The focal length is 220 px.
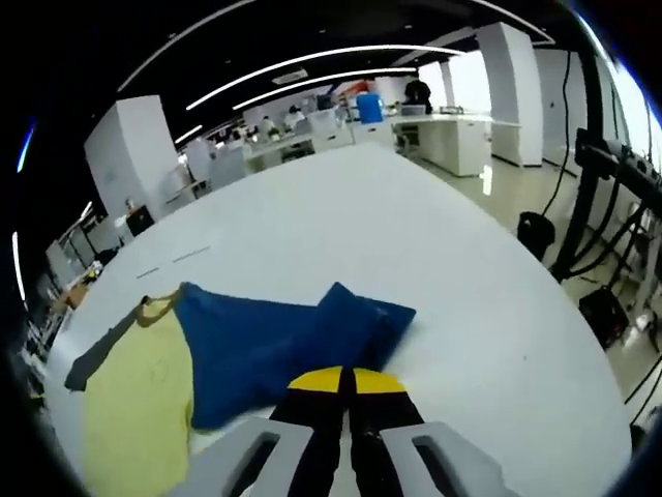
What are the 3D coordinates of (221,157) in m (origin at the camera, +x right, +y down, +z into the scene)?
(-1.037, -0.933, 1.515)

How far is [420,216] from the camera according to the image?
0.936 ft

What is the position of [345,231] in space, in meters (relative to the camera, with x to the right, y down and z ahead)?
(0.005, -0.047, 0.296)

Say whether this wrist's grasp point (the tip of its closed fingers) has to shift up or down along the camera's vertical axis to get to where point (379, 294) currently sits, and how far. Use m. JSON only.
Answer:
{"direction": "up", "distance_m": 0.030}

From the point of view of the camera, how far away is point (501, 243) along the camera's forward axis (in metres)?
0.207

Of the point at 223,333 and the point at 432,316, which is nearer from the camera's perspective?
the point at 432,316

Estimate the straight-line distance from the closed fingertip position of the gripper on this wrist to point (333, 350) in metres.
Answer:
0.017

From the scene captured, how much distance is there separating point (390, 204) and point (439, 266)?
0.528ft

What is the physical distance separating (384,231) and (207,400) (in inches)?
10.61

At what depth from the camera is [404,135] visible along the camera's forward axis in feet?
9.746

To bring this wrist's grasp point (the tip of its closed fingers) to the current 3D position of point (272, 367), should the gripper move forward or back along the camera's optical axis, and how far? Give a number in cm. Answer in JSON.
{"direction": "forward", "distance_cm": 2.2}

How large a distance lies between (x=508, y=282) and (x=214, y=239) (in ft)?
1.606

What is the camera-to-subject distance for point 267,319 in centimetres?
19.9

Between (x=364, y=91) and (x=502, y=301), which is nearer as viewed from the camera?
(x=502, y=301)

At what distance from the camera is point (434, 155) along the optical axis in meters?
2.589

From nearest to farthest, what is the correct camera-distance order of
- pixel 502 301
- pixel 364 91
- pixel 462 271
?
pixel 502 301 < pixel 462 271 < pixel 364 91

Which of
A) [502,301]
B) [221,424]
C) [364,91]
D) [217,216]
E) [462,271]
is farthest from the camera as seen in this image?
[364,91]

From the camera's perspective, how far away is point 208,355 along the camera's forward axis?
0.564ft

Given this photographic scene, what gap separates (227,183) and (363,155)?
1430mm

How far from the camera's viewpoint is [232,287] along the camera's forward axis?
258 mm

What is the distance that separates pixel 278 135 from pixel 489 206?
14.556 feet

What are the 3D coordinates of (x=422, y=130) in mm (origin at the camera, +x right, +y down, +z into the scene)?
(1171, -1984, 2624)

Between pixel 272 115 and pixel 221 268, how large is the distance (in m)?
6.591

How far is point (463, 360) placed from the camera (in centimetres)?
12.9

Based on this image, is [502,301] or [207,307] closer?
[502,301]

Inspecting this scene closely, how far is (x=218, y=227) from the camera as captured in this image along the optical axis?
0.451 m

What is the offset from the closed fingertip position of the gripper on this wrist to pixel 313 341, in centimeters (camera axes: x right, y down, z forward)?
(-3.0, -0.6, 1.2)
